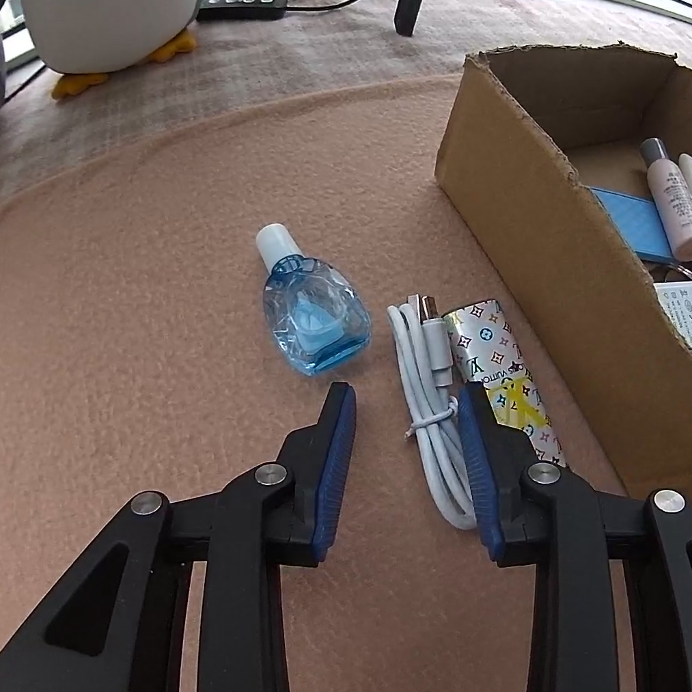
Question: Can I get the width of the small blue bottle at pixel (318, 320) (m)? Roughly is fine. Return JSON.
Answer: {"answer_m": 0.03}

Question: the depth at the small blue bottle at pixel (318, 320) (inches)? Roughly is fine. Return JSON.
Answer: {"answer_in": 5}

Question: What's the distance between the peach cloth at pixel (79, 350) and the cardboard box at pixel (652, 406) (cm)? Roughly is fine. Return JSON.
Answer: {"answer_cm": 19}

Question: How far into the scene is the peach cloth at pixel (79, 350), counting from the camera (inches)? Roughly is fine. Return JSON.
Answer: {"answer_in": 5}

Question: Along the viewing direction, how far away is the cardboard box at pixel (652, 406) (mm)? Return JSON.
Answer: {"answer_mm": 101}

